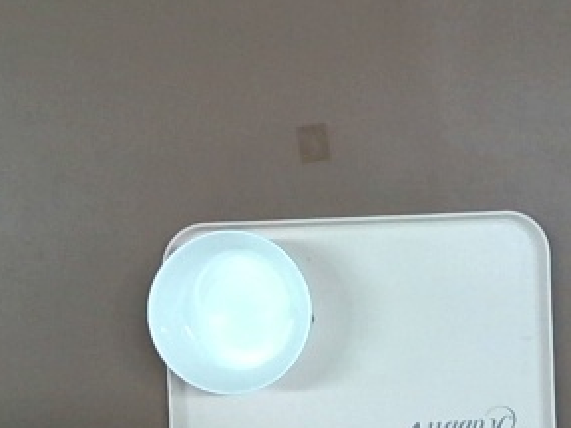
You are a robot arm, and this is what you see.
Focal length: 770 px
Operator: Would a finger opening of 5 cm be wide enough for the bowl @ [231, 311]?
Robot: nope
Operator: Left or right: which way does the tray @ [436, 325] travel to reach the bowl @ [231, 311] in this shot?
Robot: left
